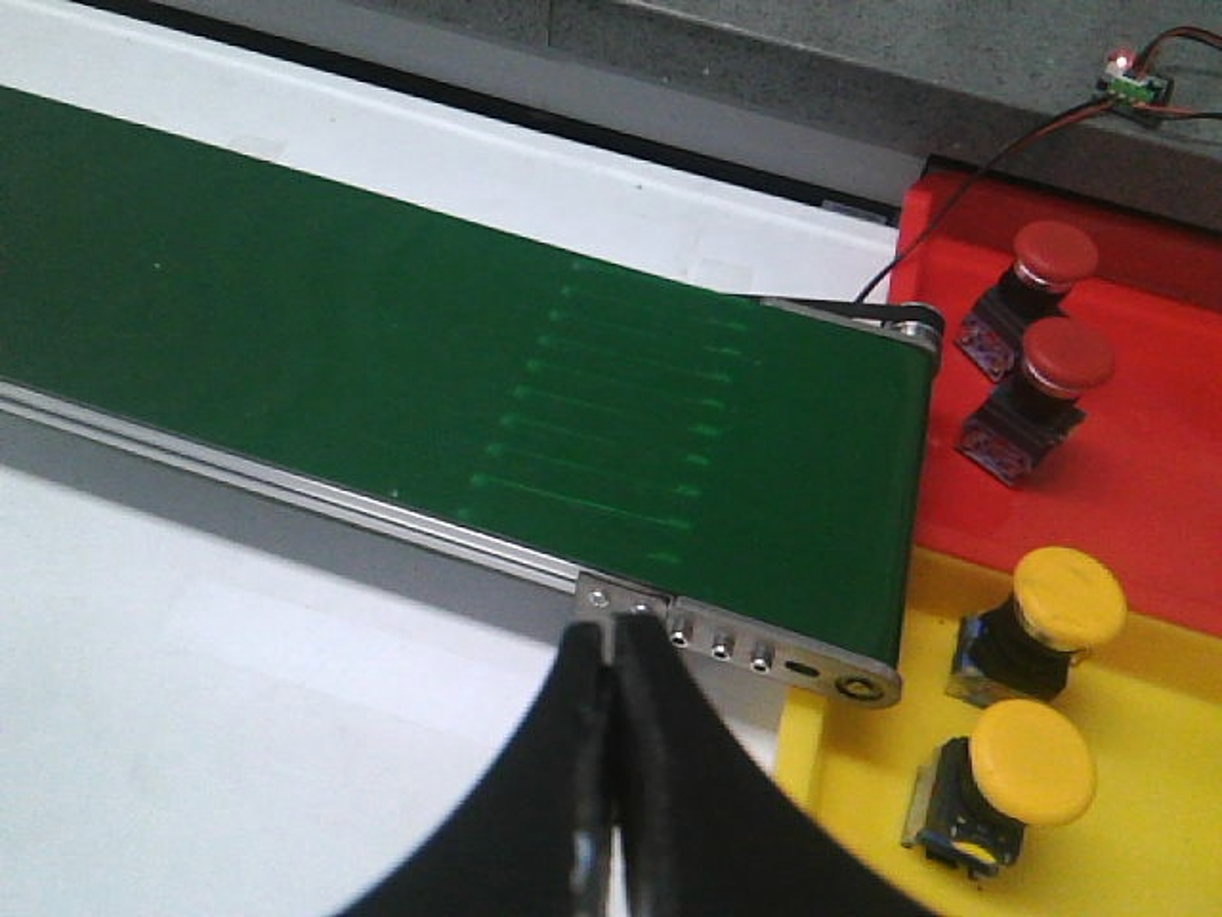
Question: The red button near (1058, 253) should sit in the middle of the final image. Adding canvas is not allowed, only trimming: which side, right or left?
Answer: Left.

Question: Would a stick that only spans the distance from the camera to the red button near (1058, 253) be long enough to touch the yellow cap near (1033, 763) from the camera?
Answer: Yes.

